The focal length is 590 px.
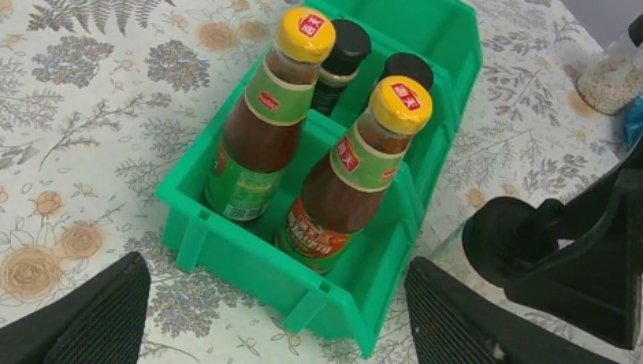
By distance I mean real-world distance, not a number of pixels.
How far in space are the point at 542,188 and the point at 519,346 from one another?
21.59 inches

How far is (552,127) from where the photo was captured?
0.66 metres

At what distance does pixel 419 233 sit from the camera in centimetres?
52.0

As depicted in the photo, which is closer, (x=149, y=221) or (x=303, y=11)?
(x=303, y=11)

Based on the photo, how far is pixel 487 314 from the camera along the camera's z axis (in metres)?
0.10

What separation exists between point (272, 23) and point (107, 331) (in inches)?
20.84

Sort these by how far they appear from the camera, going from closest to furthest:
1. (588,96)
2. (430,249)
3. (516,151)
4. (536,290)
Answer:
1. (536,290)
2. (430,249)
3. (516,151)
4. (588,96)

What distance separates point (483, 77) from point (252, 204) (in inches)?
14.17

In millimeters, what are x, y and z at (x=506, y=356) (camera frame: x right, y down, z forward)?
(27, 25, 86)

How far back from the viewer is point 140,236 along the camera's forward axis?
43.0 cm

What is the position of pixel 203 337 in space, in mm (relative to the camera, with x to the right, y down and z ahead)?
(-83, 109, 406)

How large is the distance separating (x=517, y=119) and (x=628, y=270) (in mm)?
361

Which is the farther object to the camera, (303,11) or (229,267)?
(229,267)

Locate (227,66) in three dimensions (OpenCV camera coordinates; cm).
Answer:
(-8.9, -10.9, 55.3)

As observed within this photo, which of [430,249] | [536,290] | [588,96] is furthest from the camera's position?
[588,96]

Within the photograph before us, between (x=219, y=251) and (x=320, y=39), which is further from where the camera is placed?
(x=219, y=251)

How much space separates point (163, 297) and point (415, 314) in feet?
1.00

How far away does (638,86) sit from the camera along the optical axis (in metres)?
0.68

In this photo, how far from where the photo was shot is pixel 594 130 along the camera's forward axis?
2.242ft

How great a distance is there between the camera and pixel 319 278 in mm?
372

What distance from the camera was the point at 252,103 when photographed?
0.36 metres

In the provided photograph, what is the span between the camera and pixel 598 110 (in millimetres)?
705

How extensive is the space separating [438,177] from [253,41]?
225 millimetres
